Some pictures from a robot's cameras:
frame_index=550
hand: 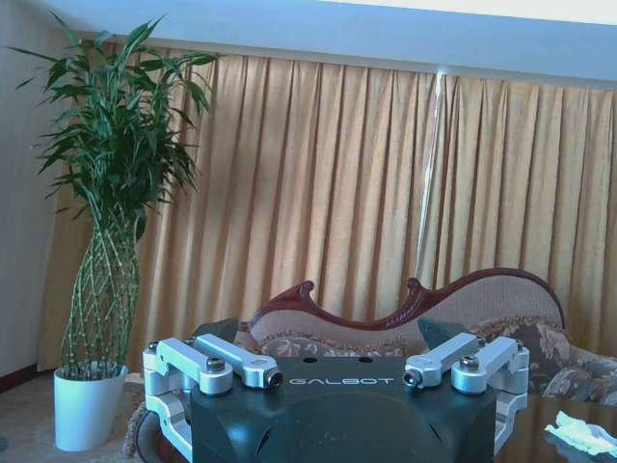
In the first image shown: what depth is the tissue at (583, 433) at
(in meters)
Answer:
0.62 m
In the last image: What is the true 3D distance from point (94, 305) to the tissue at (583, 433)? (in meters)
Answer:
1.94 m
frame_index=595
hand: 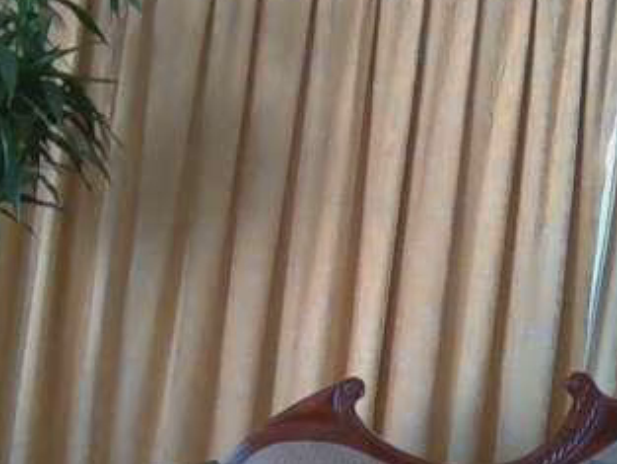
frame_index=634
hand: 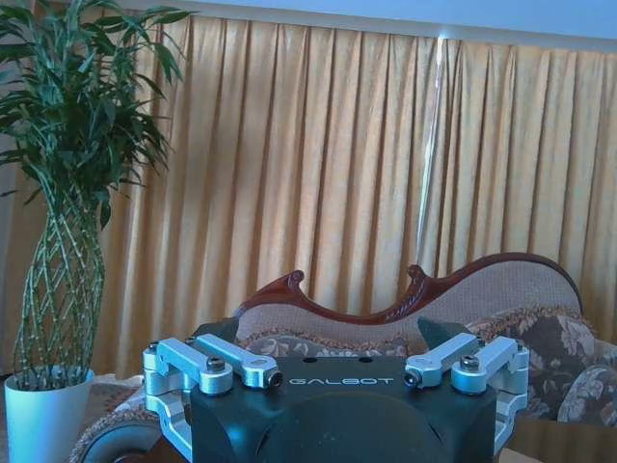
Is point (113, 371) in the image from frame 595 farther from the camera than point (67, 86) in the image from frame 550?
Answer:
yes
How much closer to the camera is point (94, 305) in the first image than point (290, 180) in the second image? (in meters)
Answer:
0.68 m
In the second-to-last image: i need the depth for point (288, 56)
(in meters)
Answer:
2.55 m
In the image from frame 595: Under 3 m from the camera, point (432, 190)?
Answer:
yes
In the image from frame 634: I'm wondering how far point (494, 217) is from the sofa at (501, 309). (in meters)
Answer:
0.86 m
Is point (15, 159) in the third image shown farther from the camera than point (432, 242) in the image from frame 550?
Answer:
no
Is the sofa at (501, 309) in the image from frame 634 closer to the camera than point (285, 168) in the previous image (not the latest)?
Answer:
yes
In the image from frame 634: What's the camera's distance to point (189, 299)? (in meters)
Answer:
2.38 m
